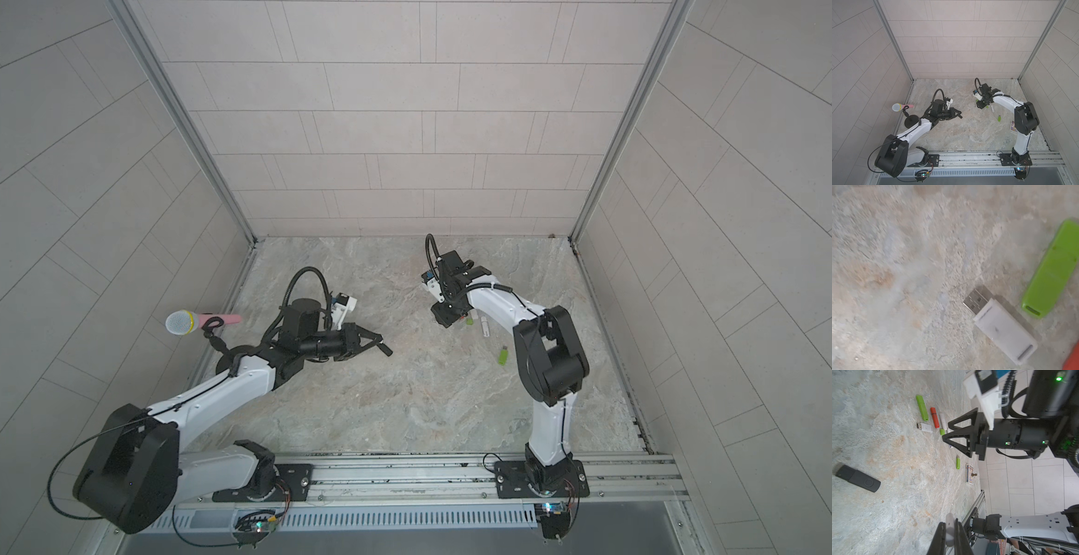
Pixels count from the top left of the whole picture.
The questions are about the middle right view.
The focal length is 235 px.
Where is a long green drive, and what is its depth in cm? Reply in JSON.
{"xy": [1055, 268], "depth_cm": 14.5}
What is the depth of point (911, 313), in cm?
15.9
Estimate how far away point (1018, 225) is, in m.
0.152
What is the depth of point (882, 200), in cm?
15.1
